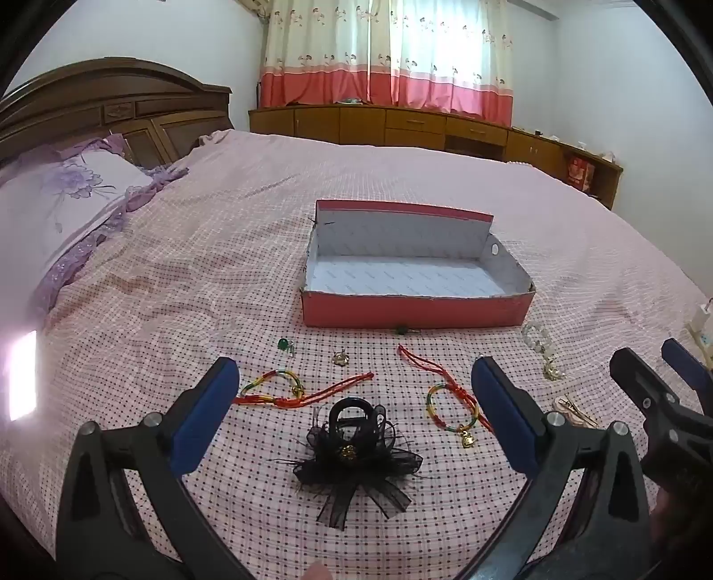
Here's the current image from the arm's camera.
Query: How far does the camera sit from pixel (402, 404)?
a. 16.7in
b. 36.8in
c. 80.9in
d. 7.6in
Result: d
Query: Verify: the gold charm seen at (467, 440) has smaller depth from the camera than the black bow hair clip seen at (357, 451).
a. Yes
b. No
Result: b
Query: Depth of pixel (201, 277) from the viewer?
a. 3.5in
b. 6.6in
c. 1.9in
d. 12.5in
Result: d
Query: How much distance lies between the gold charm seen at (467, 440) and the red box seen at (415, 312), point to point?
a. 5.0in
b. 3.2in
c. 8.0in
d. 2.0in
Result: a
Query: How far back from pixel (362, 205) is the bed seen at (401, 179) along the optical axis?
a. 8.6in
b. 15.8in
Result: b
